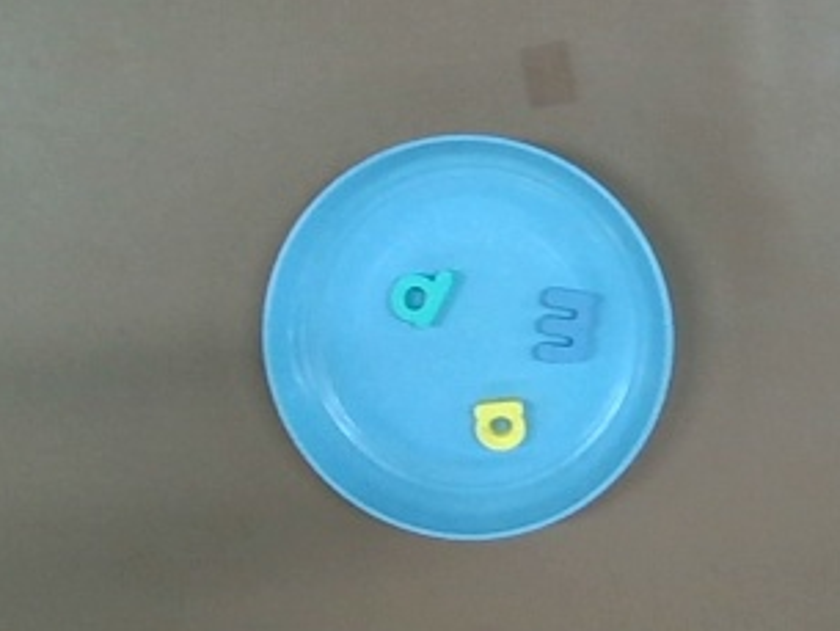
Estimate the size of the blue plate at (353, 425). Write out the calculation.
Real size ~ 19.9 cm
Edges: (263, 337), (673, 337)
Apparent size = 673 - 263 = 410 px
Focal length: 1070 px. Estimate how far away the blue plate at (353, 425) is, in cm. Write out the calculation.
Depth = focal length * real size / apparent size = 1070 * 19.9 / 410 = 51.9 cm
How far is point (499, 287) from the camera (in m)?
0.533
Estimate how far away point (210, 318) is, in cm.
54.2
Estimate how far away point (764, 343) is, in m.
0.538
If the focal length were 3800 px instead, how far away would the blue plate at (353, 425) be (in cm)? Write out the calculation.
Depth = focal length * real size / apparent size = 3800 * 19.9 / 410 = 184.4 cm
